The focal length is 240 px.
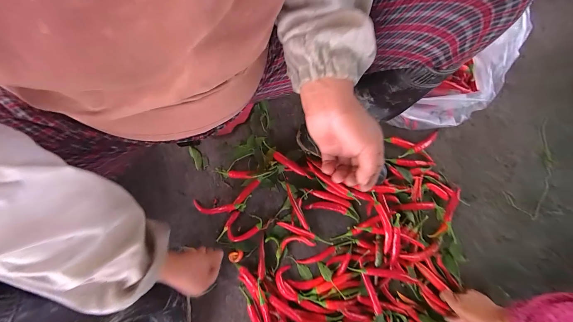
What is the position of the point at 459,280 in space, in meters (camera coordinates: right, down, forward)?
(0.435, 0.302, 0.610)

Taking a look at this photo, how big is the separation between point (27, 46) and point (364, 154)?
0.963 ft

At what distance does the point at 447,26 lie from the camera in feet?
0.904

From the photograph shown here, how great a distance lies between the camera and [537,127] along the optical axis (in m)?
0.682

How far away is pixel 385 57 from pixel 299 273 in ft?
1.717

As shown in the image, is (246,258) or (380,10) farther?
(246,258)

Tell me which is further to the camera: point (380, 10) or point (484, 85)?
point (484, 85)

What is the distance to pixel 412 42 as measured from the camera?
294 mm

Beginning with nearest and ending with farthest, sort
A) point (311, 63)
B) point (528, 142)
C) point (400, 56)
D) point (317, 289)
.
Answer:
point (311, 63) → point (400, 56) → point (317, 289) → point (528, 142)

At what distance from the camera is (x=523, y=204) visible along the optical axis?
2.167ft

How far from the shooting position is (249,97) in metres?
0.344

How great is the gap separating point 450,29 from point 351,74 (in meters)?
0.124

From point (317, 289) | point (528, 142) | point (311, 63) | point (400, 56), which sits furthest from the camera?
point (528, 142)

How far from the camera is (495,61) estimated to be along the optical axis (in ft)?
1.849

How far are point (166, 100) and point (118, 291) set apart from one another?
267 mm

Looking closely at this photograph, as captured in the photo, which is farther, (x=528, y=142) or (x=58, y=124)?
(x=528, y=142)

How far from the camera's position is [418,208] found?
626mm

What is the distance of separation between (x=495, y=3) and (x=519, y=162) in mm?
634

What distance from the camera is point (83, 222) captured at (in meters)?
0.262

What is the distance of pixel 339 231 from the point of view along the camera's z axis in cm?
63.0

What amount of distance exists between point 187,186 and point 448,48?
0.612 meters

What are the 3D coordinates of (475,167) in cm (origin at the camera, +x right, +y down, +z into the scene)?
(53.5, 1.8, 68.7)

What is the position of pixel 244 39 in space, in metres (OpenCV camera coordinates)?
(-0.041, -0.119, 0.239)
